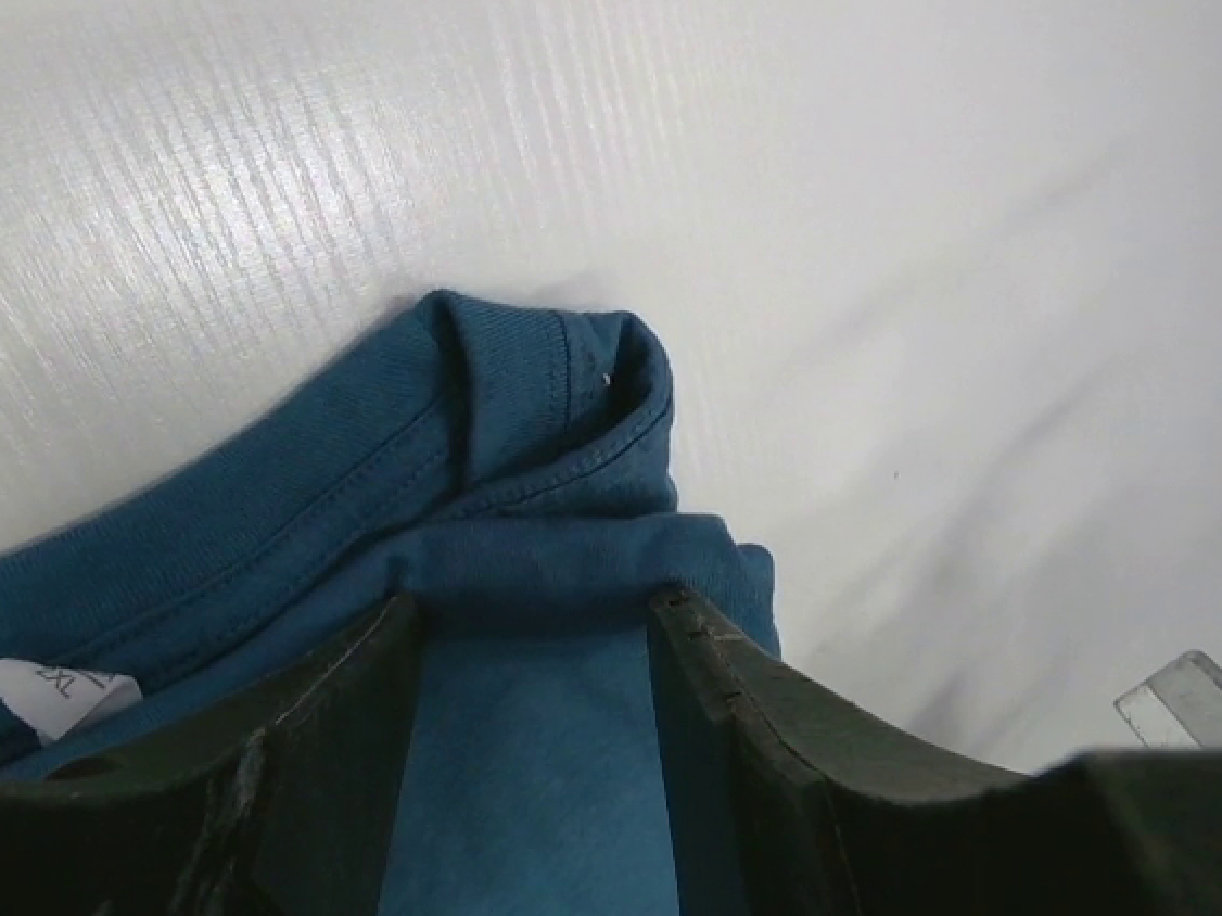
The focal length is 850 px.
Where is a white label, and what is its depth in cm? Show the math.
Location: (53, 693)
Endpoints: (48, 746), (60, 666)
Size in pixels = sqrt((60 - 48)**2 + (746 - 666)**2) = 81 px
Physical size ~ 1.1 cm
Distance from the camera = focal length * physical size / size in pixels = 850 * 1.1 / 81 = 11.5 cm
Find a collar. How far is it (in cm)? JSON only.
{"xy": [511, 400], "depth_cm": 14.8}
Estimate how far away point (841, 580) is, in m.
0.237
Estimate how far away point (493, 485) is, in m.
0.149
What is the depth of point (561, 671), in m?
0.155
